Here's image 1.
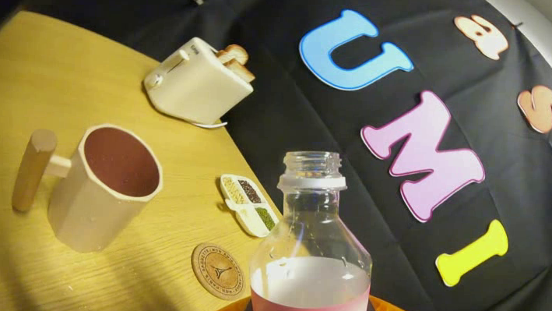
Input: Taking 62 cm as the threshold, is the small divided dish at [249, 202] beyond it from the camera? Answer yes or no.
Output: no
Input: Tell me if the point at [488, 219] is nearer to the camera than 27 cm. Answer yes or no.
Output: no
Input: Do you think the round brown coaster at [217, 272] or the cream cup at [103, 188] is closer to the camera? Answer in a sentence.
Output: Weighing the round brown coaster at [217, 272] against the cream cup at [103, 188] for camera distance, the nearer is the cream cup.
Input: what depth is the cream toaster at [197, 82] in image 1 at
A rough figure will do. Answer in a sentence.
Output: Measured from the camera, the cream toaster at [197, 82] in image 1 is 45 cm away.
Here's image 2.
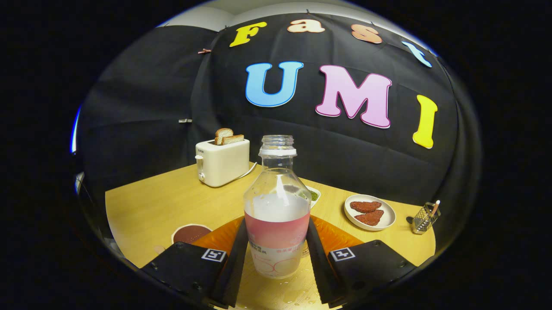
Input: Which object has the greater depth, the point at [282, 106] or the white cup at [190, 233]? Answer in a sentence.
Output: Of the point at [282, 106] and the white cup at [190, 233], the one farther from the camera is the point at [282, 106].
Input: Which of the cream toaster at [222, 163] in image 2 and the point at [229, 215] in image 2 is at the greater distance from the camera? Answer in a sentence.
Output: When the cream toaster at [222, 163] in image 2 and the point at [229, 215] in image 2 are compared by camera distance, the farther is the cream toaster at [222, 163] in image 2.
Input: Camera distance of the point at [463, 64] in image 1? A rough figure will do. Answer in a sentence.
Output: From the lens, the point at [463, 64] in image 1 is about 64 cm away.
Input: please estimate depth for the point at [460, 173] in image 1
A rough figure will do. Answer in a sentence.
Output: From the lens, the point at [460, 173] in image 1 is about 61 cm away.
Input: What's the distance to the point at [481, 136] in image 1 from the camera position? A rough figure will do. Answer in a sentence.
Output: Looking through the camera, the point at [481, 136] in image 1 is about 61 cm away.
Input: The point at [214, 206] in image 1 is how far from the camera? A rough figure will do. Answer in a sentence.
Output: Looking through the camera, the point at [214, 206] in image 1 is about 40 cm away.
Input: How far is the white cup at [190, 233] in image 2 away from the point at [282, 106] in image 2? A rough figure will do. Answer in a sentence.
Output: From the white cup at [190, 233] in image 2 to the point at [282, 106] in image 2 it is 65 cm.
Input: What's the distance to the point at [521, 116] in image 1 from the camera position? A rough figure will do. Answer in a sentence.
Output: The z-distance from the camera to the point at [521, 116] in image 1 is 58 cm.
